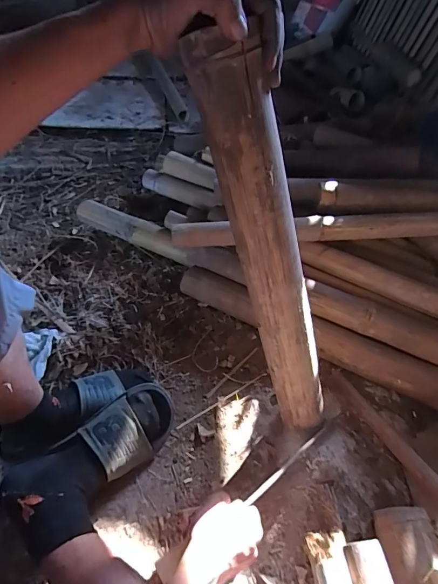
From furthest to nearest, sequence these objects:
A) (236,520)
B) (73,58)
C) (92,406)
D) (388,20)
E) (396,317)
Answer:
1. (388,20)
2. (396,317)
3. (92,406)
4. (236,520)
5. (73,58)

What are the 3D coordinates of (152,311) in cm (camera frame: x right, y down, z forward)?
(-15.7, 4.6, 89.5)

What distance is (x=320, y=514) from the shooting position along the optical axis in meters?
0.573

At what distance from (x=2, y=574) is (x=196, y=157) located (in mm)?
1014

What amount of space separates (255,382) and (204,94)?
55.7 centimetres

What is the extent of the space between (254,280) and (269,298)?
0.106 feet

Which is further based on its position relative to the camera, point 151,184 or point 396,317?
point 151,184

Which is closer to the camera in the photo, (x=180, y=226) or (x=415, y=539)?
(x=415, y=539)

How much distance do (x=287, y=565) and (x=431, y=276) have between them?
0.640m

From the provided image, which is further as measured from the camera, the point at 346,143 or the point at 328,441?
the point at 346,143

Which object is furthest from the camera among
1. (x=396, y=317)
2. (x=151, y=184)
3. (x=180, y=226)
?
(x=151, y=184)

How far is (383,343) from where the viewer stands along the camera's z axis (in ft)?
2.512

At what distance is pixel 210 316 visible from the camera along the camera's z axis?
35.35 inches

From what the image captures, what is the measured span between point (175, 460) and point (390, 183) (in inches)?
32.29

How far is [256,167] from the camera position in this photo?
1.305 ft

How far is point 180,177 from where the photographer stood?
1100 mm

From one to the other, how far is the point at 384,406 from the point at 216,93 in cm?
66.2

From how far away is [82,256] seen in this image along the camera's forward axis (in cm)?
103.9

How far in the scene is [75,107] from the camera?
165.1 centimetres

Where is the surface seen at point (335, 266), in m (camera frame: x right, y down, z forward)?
(0.263, -0.056, 0.854)

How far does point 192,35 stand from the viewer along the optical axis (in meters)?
0.334

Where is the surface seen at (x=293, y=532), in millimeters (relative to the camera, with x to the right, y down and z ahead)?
(114, 367, 578)

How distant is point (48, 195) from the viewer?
1.264 meters
